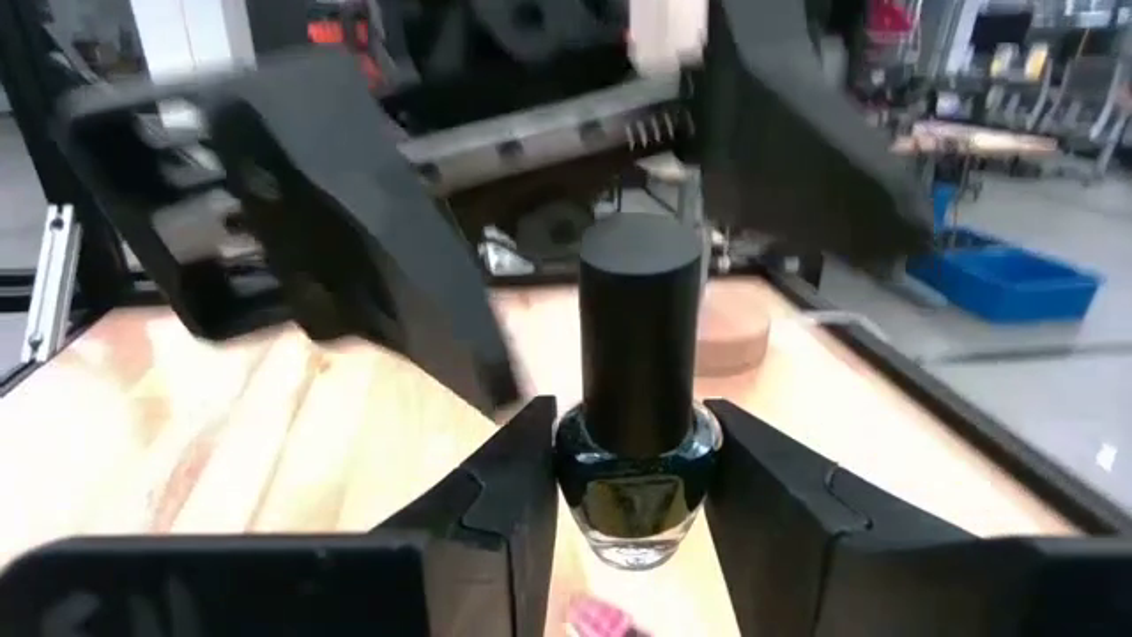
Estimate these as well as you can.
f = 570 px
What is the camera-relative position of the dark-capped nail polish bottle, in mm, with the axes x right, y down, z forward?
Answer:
(10, 17, 83)
